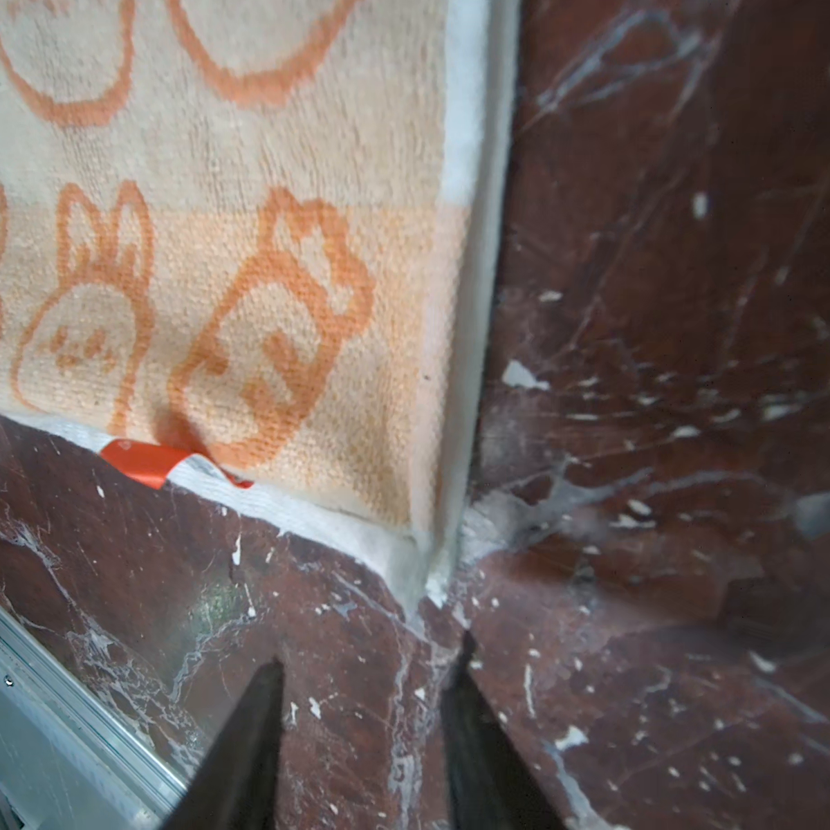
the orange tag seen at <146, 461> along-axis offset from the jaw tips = 0.050 meters
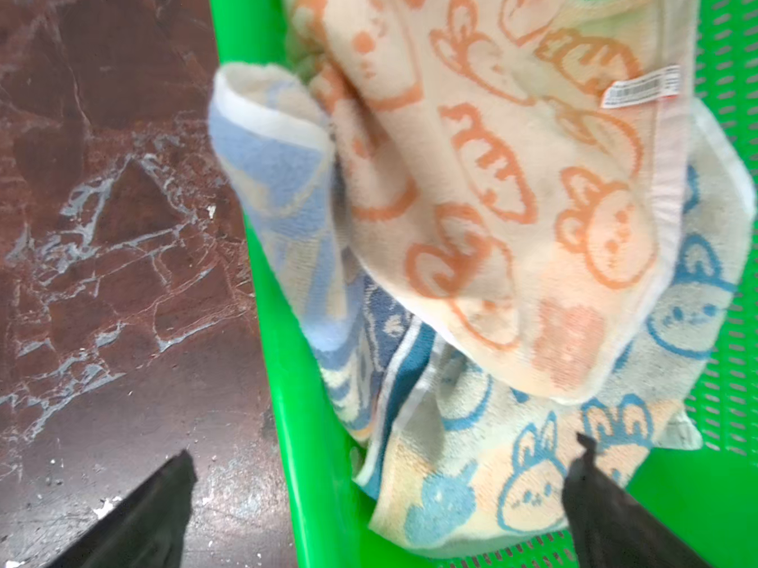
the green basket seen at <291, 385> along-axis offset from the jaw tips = 0.037 meters
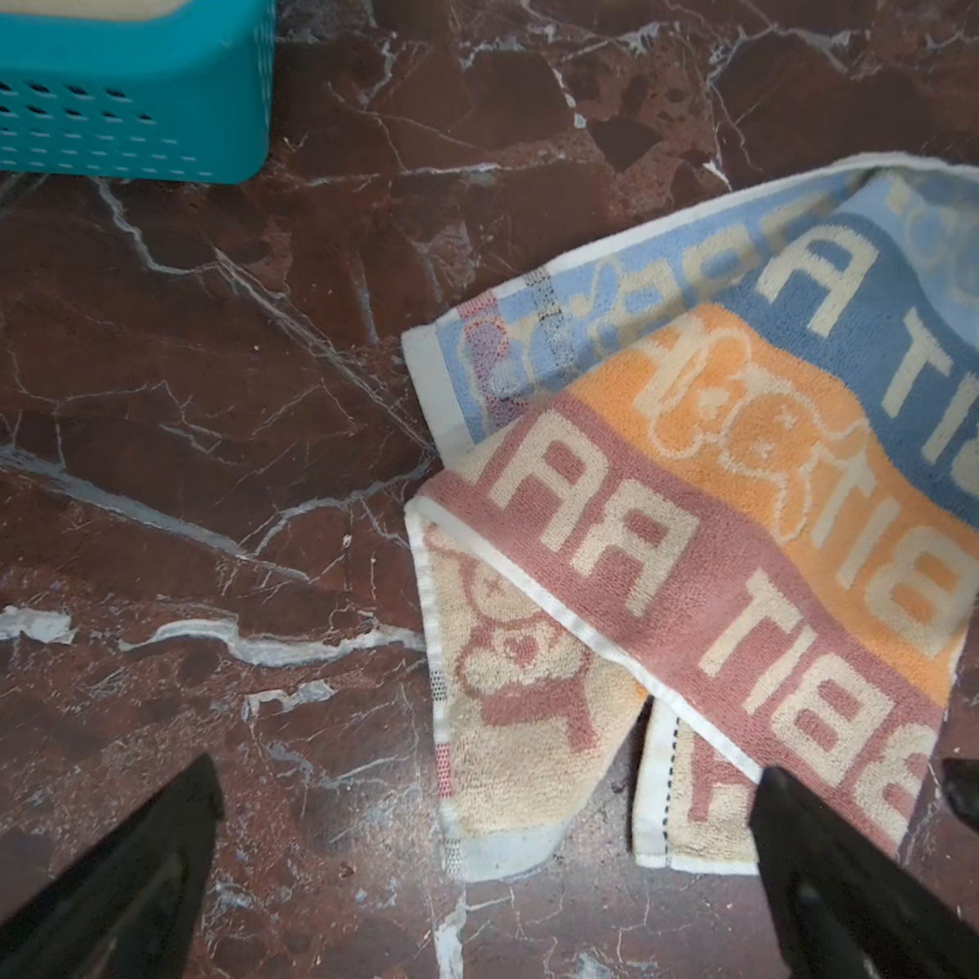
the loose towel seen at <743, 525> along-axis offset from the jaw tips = 0.124 meters
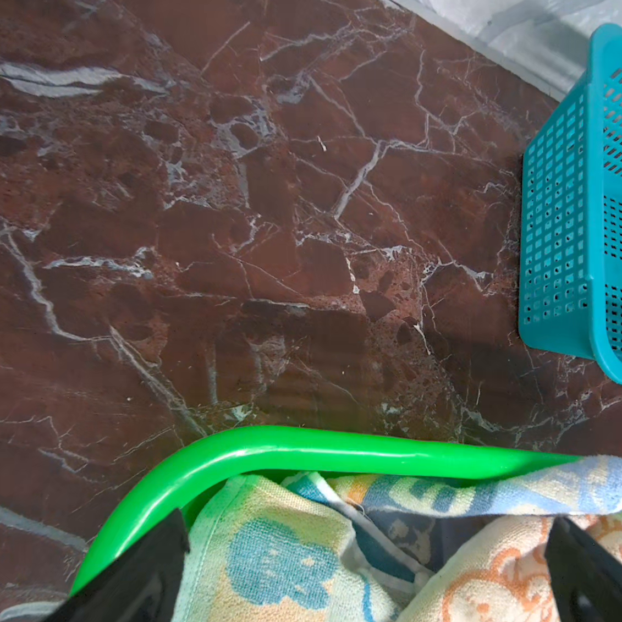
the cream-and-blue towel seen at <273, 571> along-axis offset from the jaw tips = 0.063 meters
